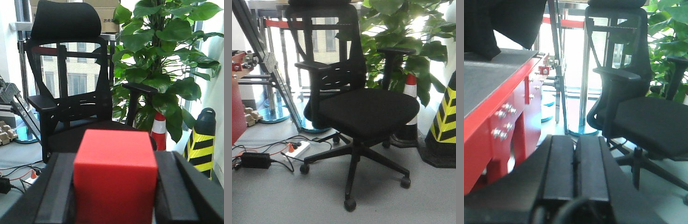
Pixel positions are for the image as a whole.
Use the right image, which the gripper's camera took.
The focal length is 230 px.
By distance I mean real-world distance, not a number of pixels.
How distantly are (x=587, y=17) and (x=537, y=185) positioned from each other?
113.4cm

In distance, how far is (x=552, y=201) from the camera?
2.94 inches

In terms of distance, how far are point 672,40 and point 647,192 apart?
3.157ft

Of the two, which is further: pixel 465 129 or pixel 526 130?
pixel 526 130

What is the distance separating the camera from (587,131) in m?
1.795

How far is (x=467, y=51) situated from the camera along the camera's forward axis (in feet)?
2.392

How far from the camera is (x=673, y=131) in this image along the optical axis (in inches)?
39.47

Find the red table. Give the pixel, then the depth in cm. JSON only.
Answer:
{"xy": [468, 88], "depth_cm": 47.2}

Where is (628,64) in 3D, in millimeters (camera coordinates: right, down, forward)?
(320, -292, 1400)

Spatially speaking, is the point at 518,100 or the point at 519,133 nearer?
the point at 518,100

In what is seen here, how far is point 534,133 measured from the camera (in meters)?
0.838

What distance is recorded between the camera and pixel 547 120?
6.600ft

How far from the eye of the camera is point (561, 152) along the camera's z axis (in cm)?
10.0

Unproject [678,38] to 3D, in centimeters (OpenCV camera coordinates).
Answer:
(60.2, -43.4, 135.4)

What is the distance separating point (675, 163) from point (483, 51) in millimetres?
1387

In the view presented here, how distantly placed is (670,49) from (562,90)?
0.701 metres

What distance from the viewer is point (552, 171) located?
3.42 inches

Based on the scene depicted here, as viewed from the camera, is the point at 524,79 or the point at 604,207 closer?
the point at 604,207
